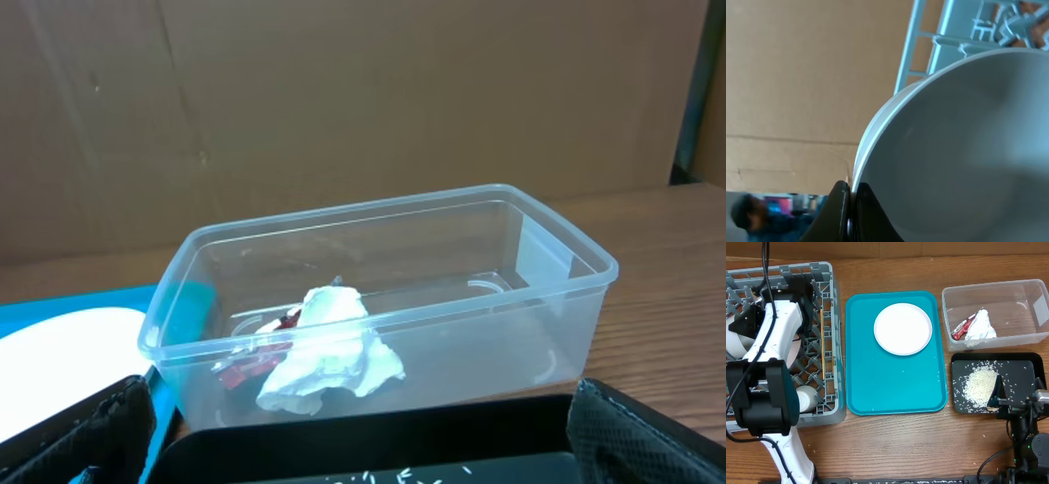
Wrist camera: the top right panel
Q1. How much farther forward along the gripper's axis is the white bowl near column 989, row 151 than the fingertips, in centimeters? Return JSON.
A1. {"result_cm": 4}

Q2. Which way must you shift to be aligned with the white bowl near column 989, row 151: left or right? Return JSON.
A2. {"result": "right"}

